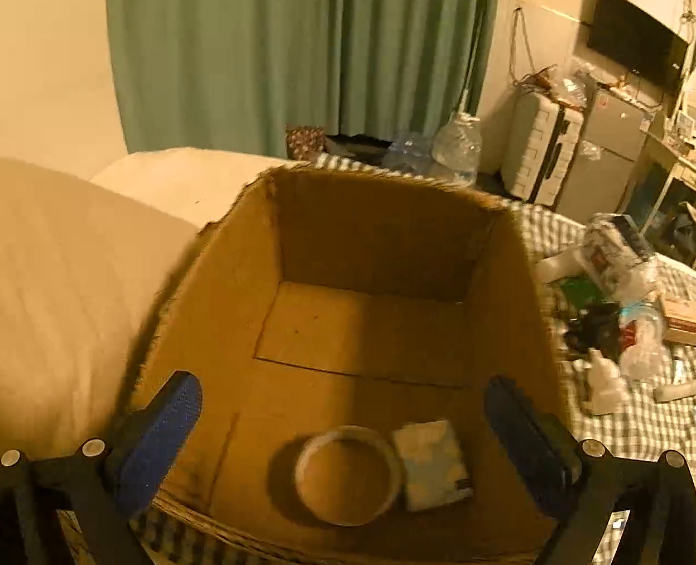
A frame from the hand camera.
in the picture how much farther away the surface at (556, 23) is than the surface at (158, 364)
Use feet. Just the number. 3.4
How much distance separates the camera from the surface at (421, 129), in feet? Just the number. 6.3
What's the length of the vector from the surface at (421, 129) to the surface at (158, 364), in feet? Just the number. 6.8
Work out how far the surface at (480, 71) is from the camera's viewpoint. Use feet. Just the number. 5.1
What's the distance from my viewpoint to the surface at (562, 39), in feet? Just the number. 4.1
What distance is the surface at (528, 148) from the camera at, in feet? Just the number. 4.7
